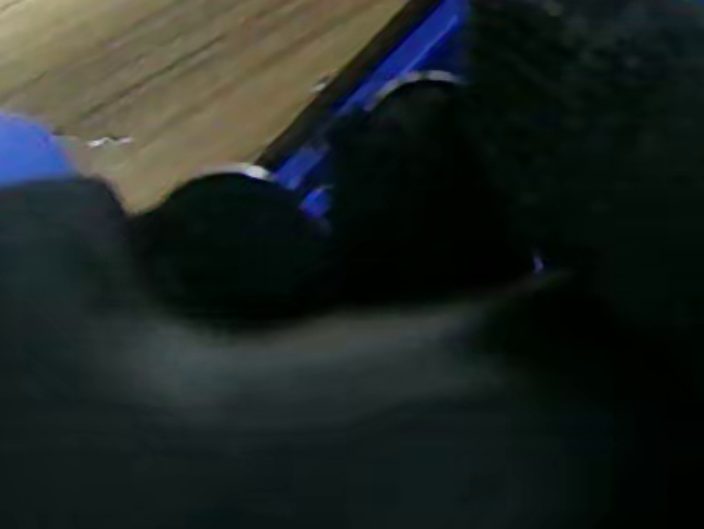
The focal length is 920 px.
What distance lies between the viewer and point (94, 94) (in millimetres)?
270

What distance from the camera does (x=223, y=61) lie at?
0.298m

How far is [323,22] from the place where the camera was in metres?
0.319

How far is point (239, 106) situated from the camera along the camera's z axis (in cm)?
33.5
